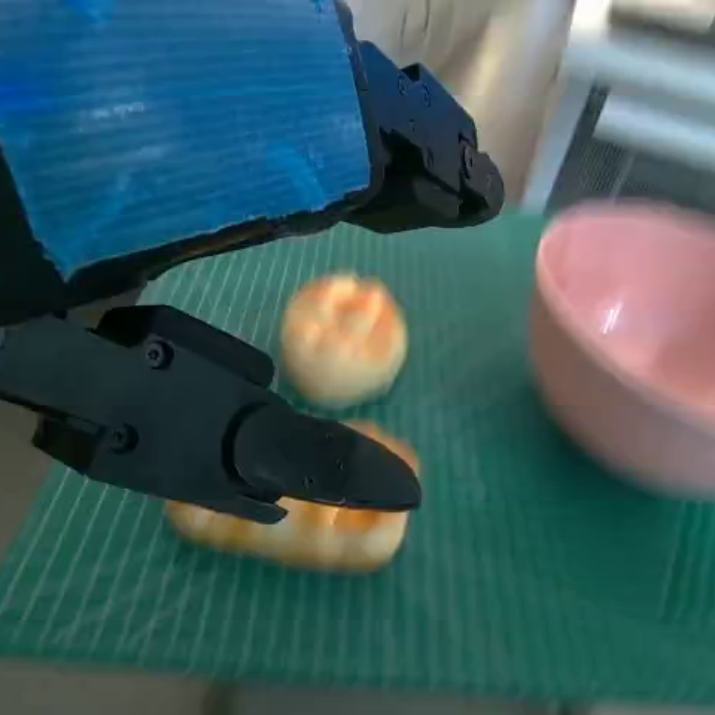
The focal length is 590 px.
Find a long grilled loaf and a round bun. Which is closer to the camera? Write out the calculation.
Long grilled loaf: pixel (300, 531), depth ≈ 24.1 cm
Round bun: pixel (343, 337), depth ≈ 31.3 cm
Depths: 24.1 < 31.3
Answer: long grilled loaf
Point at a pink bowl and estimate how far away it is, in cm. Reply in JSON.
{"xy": [684, 365], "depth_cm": 39.8}
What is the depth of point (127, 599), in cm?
23.5
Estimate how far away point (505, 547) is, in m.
0.282
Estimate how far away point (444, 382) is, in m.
0.358
